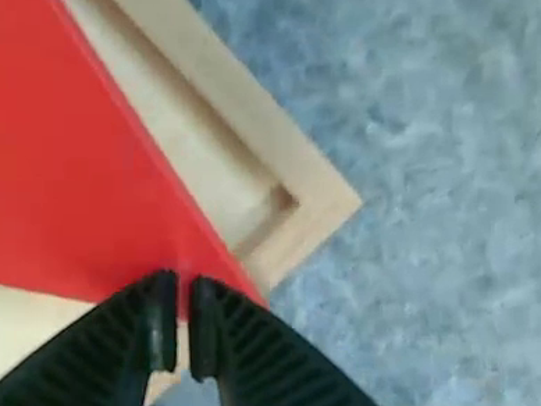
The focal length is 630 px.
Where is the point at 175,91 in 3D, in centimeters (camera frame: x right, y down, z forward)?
(-1.8, -2.2, 12.0)

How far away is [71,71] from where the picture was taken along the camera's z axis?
110 millimetres

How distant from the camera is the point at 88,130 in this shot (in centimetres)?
11.3

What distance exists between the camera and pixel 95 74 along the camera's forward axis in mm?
111

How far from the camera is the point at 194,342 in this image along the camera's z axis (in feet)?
0.366

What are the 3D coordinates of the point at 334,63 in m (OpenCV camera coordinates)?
(0.013, -0.028, 0.127)

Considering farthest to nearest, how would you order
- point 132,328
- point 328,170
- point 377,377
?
point 377,377, point 328,170, point 132,328

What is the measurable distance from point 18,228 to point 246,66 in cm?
5.4

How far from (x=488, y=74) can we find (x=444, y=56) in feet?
0.034

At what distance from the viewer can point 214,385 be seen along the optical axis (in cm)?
14.0

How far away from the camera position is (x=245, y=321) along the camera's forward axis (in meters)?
0.110

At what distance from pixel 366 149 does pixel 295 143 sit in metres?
0.019

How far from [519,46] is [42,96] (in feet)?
0.313

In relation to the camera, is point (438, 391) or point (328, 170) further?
point (438, 391)

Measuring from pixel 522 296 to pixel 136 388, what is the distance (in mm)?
91

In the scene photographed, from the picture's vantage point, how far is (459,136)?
0.444 ft

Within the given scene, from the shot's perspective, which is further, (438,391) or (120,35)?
(438,391)

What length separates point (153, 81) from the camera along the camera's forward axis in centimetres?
12.0

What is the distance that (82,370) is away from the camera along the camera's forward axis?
0.303ft

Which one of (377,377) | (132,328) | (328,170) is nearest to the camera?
(132,328)

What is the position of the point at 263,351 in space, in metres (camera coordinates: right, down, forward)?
(-0.001, 0.024, 0.102)
